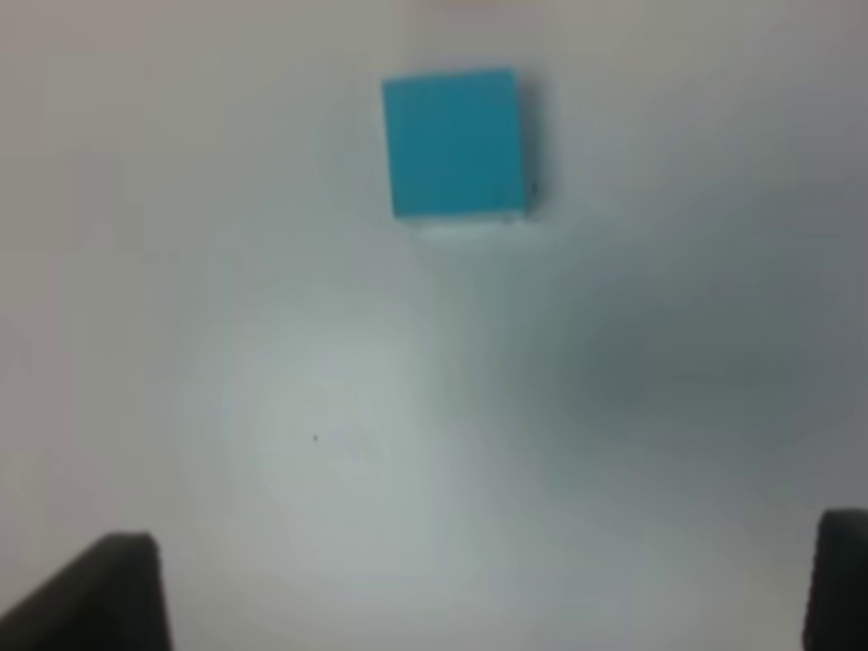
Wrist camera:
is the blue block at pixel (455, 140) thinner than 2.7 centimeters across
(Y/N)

N

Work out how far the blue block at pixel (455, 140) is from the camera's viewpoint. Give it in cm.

Roughly 28.1 centimeters from the viewpoint.

